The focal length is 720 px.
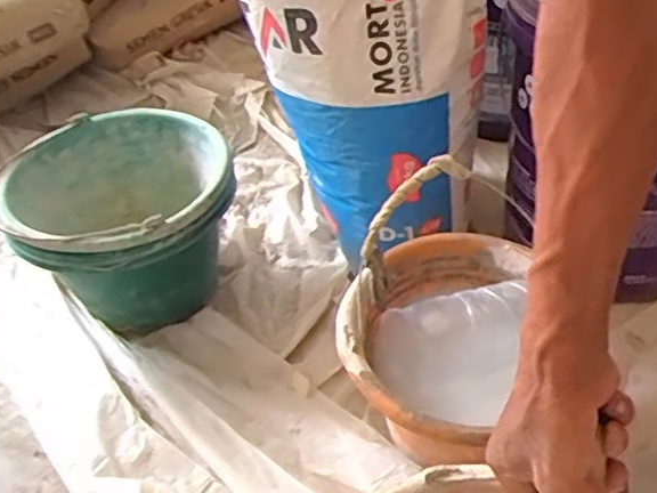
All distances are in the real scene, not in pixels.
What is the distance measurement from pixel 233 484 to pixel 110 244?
279 mm

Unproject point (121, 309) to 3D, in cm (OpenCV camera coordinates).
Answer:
(-24.4, 7.5, 86.8)

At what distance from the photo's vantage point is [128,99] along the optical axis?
1398 mm

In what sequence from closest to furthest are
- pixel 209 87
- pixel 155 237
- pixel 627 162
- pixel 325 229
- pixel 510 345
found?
pixel 627 162
pixel 510 345
pixel 155 237
pixel 325 229
pixel 209 87

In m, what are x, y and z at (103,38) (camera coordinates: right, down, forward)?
(-0.415, -0.385, 1.359)

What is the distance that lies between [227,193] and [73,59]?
0.66 meters

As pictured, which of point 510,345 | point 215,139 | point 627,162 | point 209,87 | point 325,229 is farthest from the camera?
point 209,87

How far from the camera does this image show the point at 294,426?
0.77 m

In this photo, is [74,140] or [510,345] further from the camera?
[74,140]

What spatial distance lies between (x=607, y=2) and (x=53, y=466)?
0.73 meters

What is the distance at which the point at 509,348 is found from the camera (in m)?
0.70

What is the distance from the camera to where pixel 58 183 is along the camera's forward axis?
899 mm

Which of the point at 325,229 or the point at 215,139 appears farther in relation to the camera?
the point at 325,229

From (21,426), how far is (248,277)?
0.32 m

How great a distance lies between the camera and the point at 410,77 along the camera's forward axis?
744 mm

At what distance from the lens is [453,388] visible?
0.70m

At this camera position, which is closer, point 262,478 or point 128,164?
point 262,478

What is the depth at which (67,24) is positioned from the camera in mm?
1283

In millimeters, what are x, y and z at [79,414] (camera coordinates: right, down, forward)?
(-279, 189, 827)

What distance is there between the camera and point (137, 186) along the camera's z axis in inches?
37.83

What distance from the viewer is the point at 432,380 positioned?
68.6 cm

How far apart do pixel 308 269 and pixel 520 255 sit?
12.94 inches

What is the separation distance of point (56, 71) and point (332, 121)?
741mm
